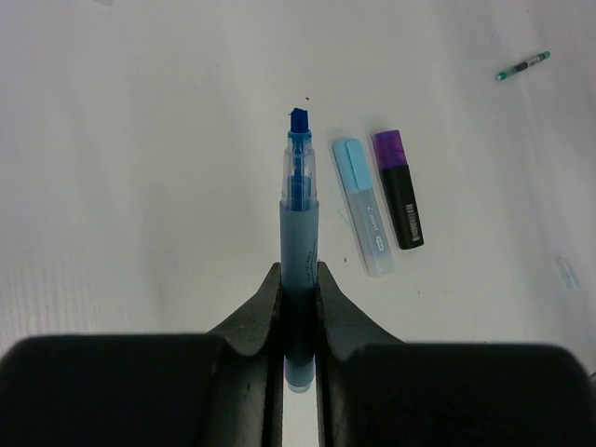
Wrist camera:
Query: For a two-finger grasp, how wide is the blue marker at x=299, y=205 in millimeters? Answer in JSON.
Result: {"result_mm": 11}
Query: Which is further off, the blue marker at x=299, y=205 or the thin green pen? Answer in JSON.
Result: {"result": "thin green pen"}
